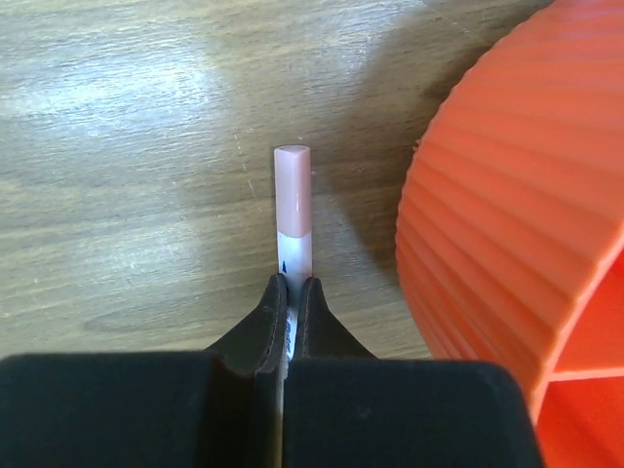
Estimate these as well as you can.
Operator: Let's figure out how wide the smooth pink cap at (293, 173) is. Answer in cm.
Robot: 1.2 cm
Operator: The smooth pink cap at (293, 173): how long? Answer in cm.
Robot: 3.2 cm
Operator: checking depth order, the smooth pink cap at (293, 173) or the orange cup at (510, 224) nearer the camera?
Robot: The orange cup
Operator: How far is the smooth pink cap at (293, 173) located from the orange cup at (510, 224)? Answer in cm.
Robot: 7.6 cm
